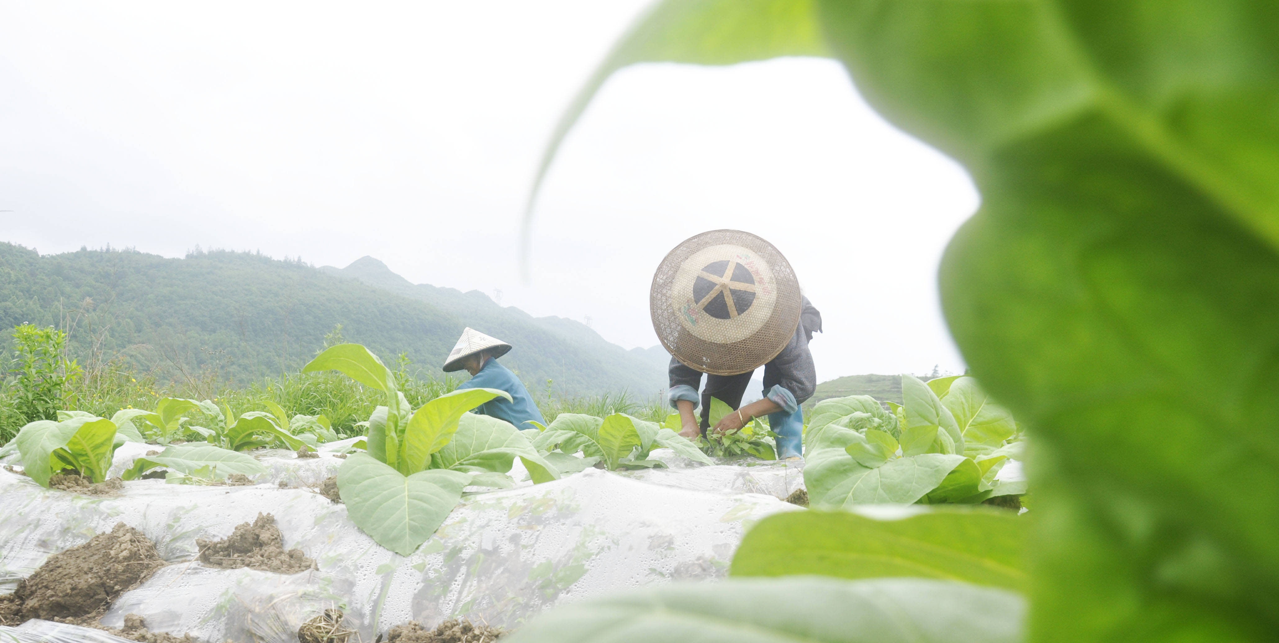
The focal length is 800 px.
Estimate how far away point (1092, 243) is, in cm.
44.9
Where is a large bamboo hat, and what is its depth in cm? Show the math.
Location: (724, 302)
Edges: (648, 304), (800, 299)
Size in pixels = √((800 − 648)² + (304 − 299)²) = 152 px
Actual size ≈ 52.5 cm
Distance from the camera = focal length × actual size ÷ size in pixels = 800 × 52.5 ÷ 152 = 276.3 cm
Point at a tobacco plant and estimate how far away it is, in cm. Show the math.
Location: (420, 454)
Edges: (302, 370), (558, 477)
Size in pixels = √((558 − 302)² + (477 − 370)²) = 277 px
Actual size ≈ 52.7 cm
Distance from the camera = focal length × actual size ÷ size in pixels = 800 × 52.7 ÷ 277 = 152.2 cm
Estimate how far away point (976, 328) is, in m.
0.455
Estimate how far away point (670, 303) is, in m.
2.862
